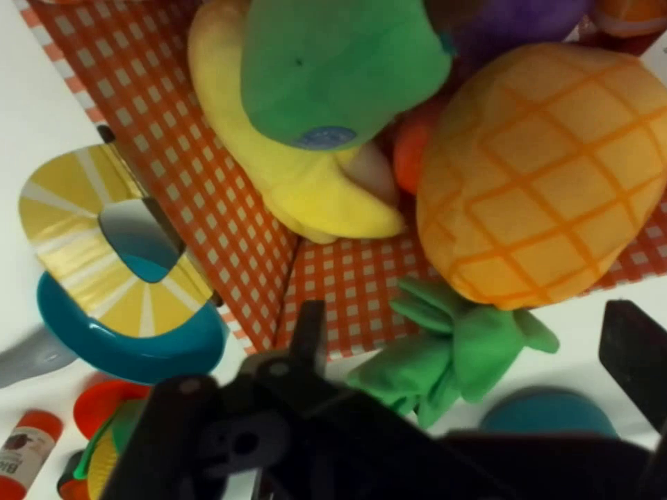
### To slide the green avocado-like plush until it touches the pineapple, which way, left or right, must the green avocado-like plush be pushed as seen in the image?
Right

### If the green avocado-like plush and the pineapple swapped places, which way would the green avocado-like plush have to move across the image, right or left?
Right

